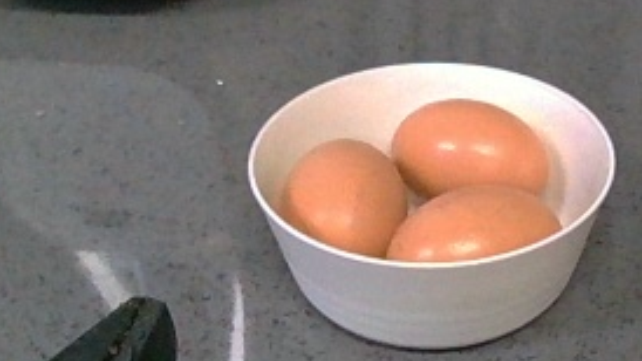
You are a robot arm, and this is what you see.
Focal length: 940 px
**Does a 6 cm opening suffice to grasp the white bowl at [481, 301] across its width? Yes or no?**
No

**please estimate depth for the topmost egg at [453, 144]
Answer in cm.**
About 32.8 cm from the camera.

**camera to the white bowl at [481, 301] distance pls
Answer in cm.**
27.4 cm.

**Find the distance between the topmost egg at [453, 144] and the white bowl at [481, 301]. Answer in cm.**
approx 7.0 cm

